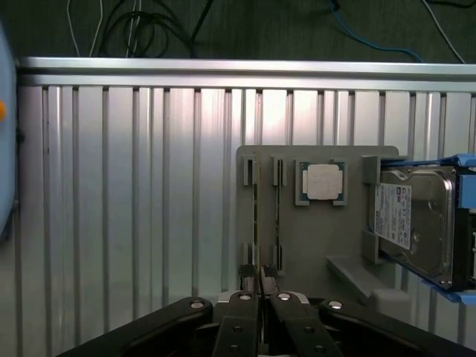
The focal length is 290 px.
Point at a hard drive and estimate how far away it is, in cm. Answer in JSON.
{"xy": [424, 227], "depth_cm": 25.6}
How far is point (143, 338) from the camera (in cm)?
8.0
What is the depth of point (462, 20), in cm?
121.4
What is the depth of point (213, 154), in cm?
37.8
